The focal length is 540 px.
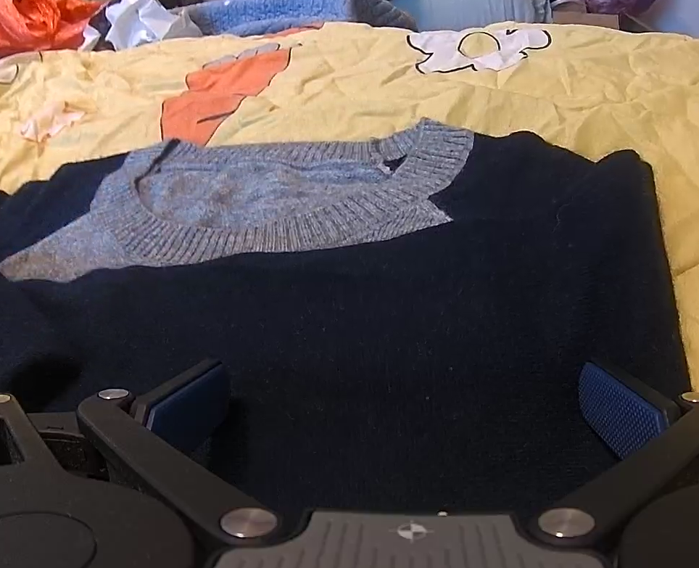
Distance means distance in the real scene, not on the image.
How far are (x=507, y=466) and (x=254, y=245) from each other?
0.138 metres

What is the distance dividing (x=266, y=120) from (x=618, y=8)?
1575 millimetres

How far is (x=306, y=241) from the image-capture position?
0.714 feet

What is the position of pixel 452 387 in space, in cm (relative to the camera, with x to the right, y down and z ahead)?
(2.8, 2.9, 14.5)

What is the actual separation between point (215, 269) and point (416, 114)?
0.483 ft

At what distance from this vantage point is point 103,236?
25.0cm

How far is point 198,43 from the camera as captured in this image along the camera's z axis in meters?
0.504

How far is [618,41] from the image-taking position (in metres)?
0.325

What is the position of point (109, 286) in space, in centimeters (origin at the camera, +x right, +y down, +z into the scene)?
(-9.6, 0.3, 20.2)

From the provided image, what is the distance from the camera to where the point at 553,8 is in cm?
140.9

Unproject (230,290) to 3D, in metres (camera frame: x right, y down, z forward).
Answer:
(-0.042, 0.003, 0.191)

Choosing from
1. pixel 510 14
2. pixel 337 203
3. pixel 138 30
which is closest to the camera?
pixel 337 203

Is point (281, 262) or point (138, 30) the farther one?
point (138, 30)

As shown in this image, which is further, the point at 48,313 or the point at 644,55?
the point at 644,55

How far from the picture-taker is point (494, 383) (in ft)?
0.471

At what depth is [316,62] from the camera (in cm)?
37.2

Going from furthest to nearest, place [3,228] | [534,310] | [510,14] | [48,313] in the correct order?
[510,14] > [3,228] > [48,313] > [534,310]

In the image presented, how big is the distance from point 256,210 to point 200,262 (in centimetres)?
4.4

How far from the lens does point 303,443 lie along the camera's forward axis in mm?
139

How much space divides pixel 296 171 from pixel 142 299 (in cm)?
10.6

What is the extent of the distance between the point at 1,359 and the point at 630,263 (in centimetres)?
21.3

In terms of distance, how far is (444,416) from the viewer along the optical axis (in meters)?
0.139

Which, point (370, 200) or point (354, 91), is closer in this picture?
point (370, 200)
